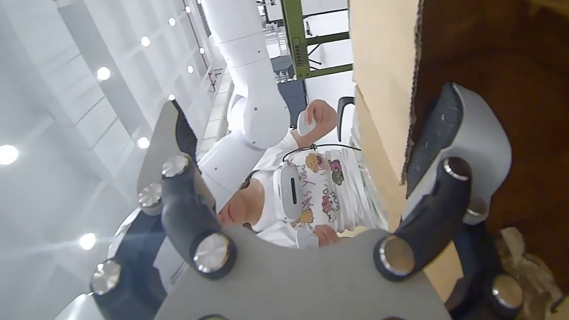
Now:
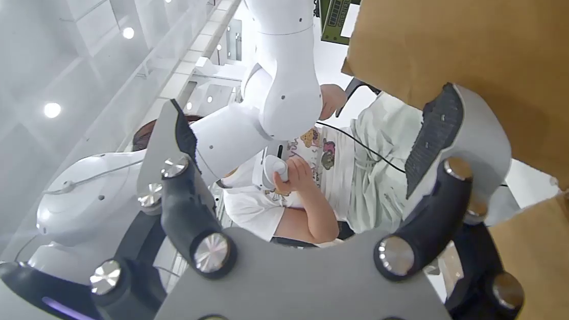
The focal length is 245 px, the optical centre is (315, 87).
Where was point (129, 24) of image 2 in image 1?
[142, 134]
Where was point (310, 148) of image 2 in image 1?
[318, 173]
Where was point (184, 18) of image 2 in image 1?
[190, 112]
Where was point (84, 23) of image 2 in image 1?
[101, 146]
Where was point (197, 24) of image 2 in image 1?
[203, 113]
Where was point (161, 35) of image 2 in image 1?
hidden
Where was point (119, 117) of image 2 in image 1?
hidden
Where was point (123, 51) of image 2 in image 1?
[142, 160]
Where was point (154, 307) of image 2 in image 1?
on the gripper
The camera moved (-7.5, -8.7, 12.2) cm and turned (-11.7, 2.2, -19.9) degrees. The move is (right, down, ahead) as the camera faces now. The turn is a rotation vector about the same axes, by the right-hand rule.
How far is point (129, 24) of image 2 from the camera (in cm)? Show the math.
Match in image 1: (142, 134)
Lens distortion: too large to triangulate
Depth ≈ 461.6 cm
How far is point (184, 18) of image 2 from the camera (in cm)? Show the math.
Match in image 1: (190, 112)
Lens distortion: small
With the camera's turn undone = (190, 112) rotated by (11.7, -2.2, 19.9) degrees = (183, 15)
Parallax in y = 15 − 18 = -3 px, too small to triangulate
Depth ≈ 591.2 cm
